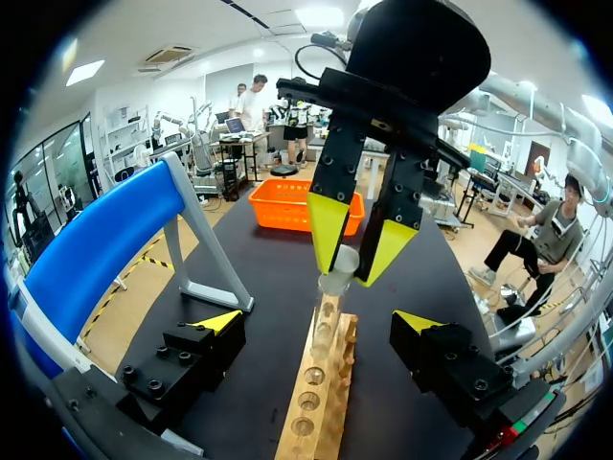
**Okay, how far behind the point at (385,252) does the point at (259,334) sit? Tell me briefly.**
Around 20.0 centimetres deeper.

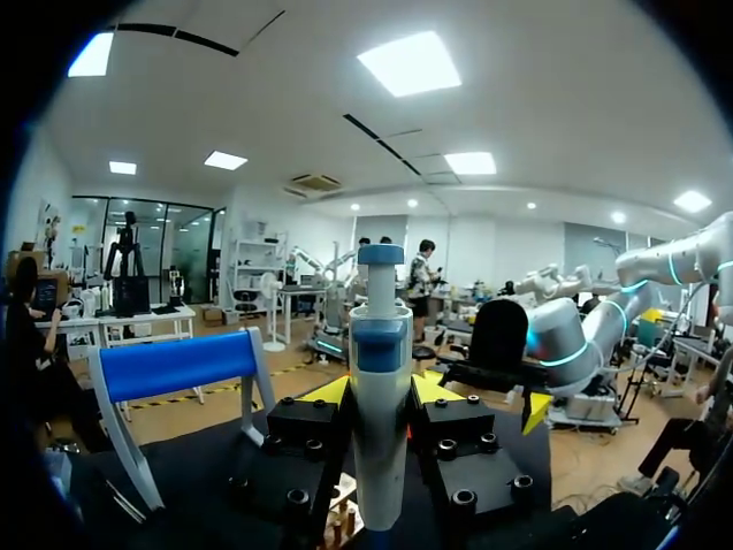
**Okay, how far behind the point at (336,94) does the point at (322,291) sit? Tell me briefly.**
Around 179.2 centimetres deeper.

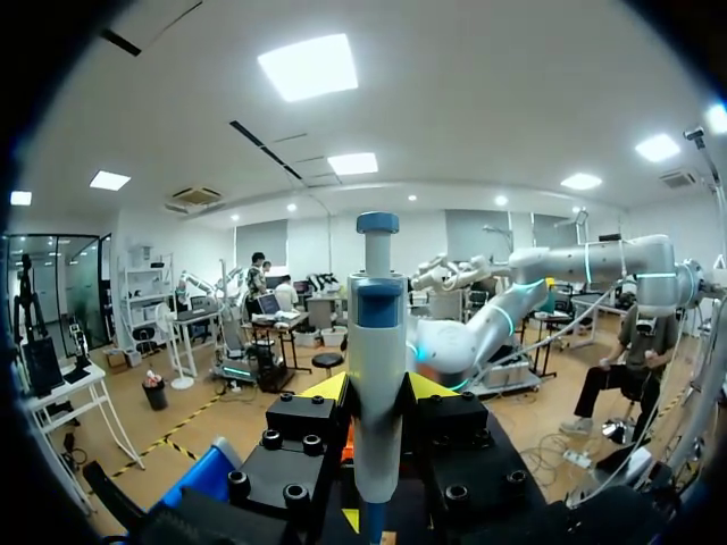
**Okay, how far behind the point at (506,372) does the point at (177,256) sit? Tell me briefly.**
Around 193.6 centimetres deeper.

